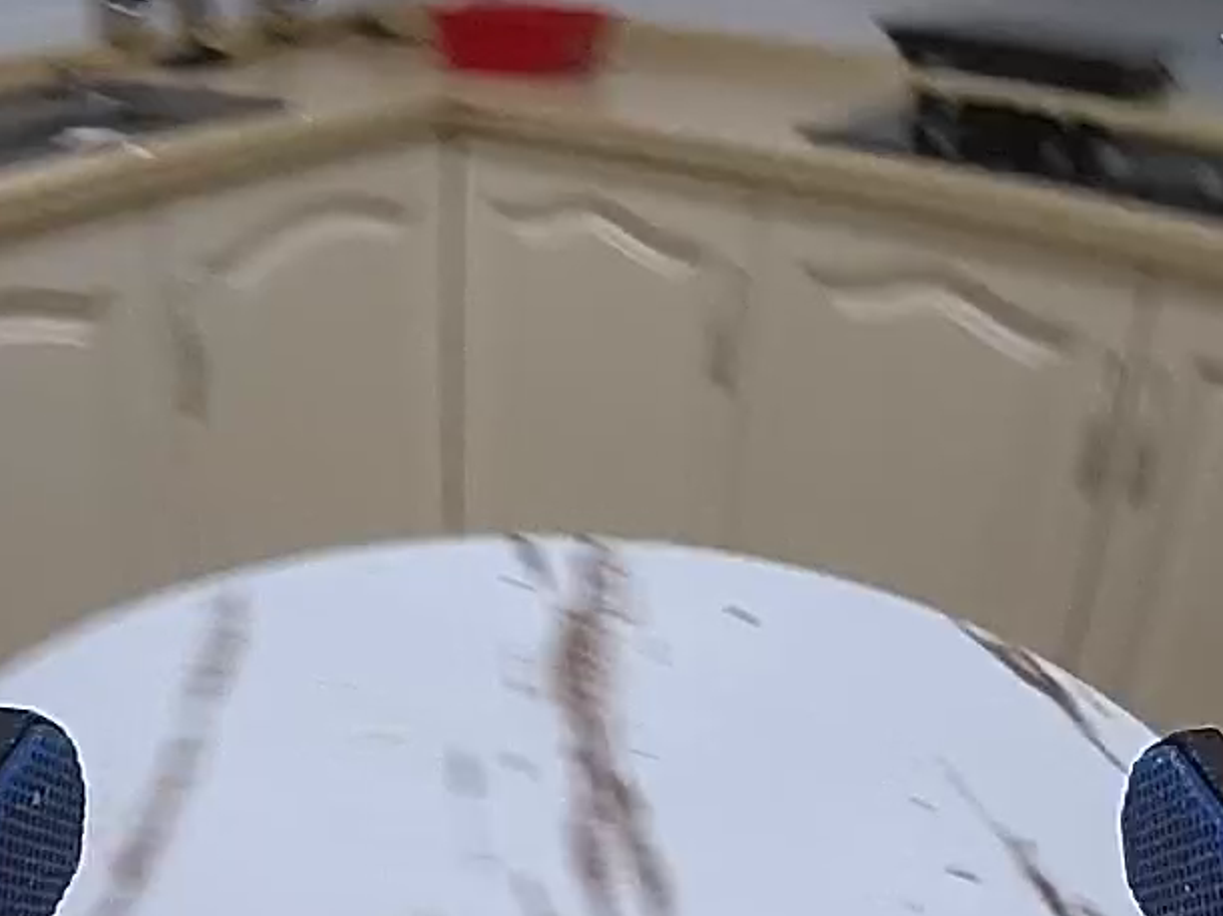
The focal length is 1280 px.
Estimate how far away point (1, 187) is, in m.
1.060
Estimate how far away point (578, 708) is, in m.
0.492
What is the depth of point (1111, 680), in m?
1.225
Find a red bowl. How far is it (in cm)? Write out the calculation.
Position in the image: (508, 37)
Opposite edges: (434, 32), (604, 42)
Span in pixels = sqrt((604 - 434)^2 + (42 - 32)^2) = 170 px
Physical span ≈ 23.1 cm
Depth = focal length * physical span / span in pixels = 1280 * 23.1 / 170 = 173.9 cm
